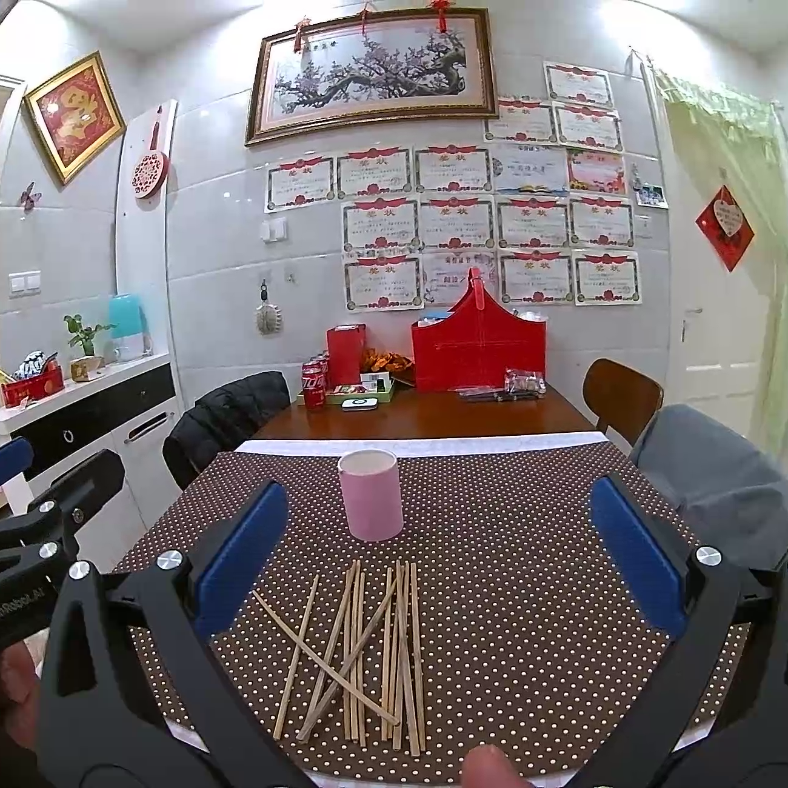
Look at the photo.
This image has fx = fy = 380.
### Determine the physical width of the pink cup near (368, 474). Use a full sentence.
The true width of the pink cup near (368, 474) is 2.9 inches.

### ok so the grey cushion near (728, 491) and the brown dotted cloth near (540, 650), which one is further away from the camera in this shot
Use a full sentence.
Of the pair the grey cushion near (728, 491) and the brown dotted cloth near (540, 650), the one farther out is the grey cushion.

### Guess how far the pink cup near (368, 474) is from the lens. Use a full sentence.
The range from the camera to the pink cup near (368, 474) is 17.5 inches.

